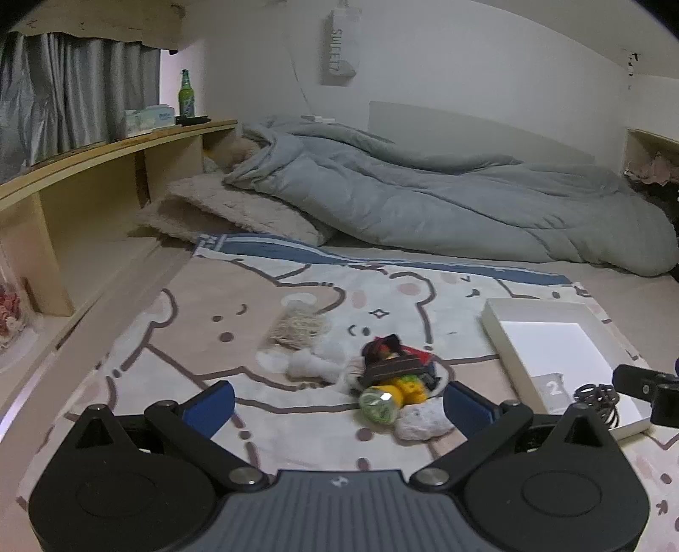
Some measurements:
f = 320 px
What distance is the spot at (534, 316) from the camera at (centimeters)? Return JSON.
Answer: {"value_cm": 56.4}
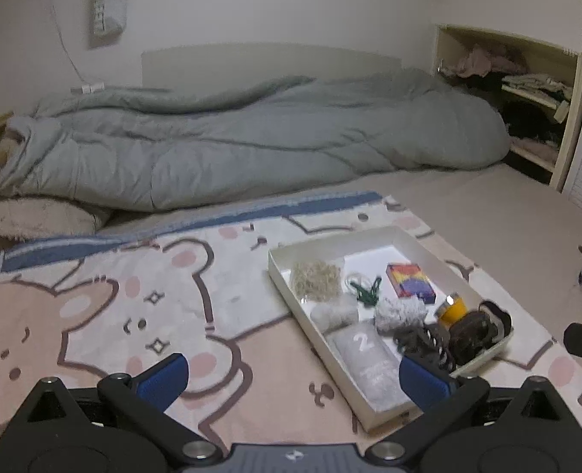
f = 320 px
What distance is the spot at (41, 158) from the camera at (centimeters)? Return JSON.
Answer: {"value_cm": 54.4}
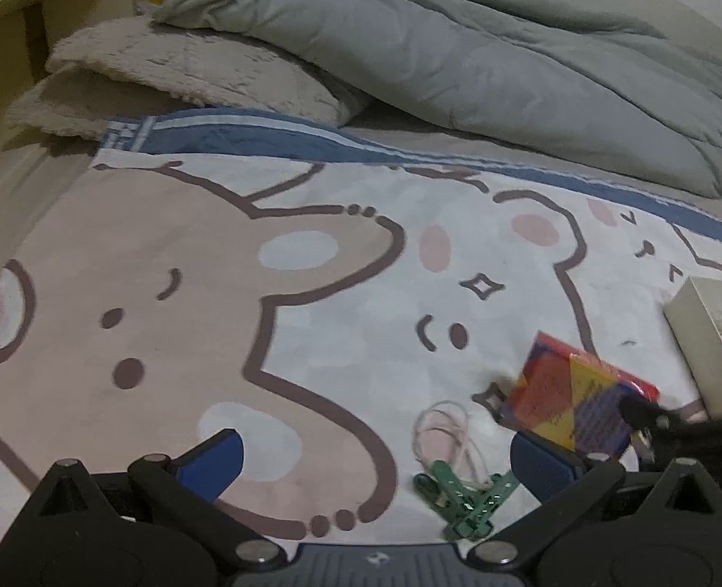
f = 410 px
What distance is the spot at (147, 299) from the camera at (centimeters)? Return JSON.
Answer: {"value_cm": 28.2}
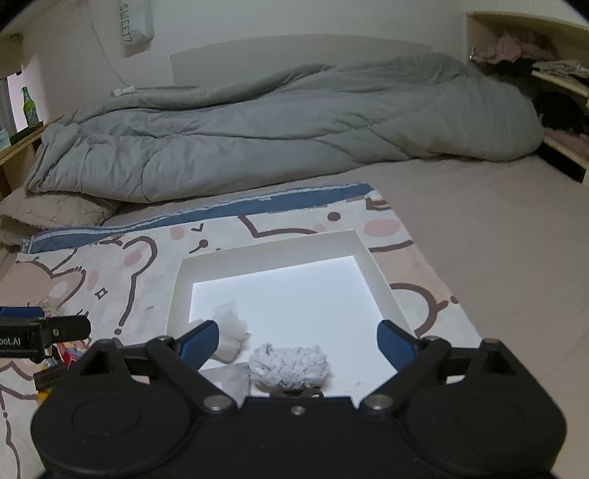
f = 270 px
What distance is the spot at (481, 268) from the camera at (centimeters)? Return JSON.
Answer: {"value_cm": 40.2}
